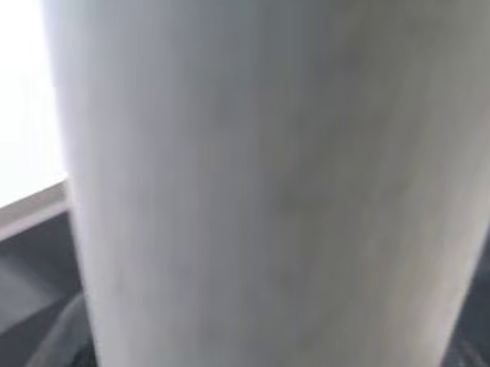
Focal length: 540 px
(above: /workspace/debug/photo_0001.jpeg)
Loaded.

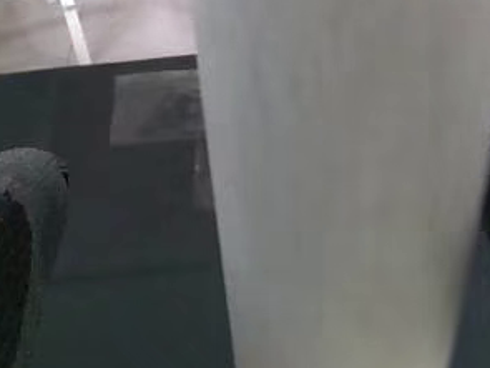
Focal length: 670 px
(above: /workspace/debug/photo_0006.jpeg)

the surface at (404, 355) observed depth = 9 centimeters
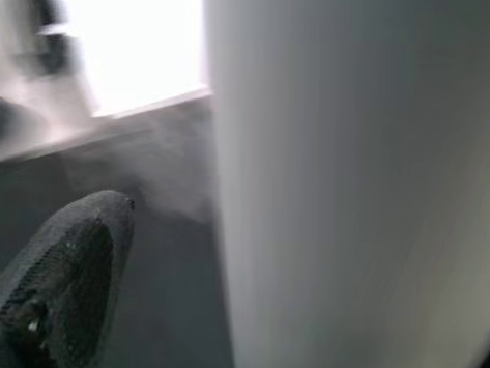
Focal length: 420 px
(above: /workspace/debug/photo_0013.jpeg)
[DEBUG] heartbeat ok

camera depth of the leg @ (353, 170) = 6 centimeters
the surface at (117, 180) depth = 32 centimeters
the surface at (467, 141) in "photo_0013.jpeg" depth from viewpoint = 5 centimeters
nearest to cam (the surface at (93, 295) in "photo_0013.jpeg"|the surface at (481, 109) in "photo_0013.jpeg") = the surface at (481, 109) in "photo_0013.jpeg"
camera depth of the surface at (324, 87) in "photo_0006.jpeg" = 6 centimeters
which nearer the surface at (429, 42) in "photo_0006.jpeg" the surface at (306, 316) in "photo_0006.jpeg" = the surface at (429, 42) in "photo_0006.jpeg"
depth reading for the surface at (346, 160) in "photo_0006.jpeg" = 7 centimeters
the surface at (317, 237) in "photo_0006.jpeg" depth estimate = 8 centimeters
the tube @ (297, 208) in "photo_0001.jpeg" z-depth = 5 centimeters
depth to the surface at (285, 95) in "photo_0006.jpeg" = 7 centimeters
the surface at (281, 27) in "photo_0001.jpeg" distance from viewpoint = 4 centimeters
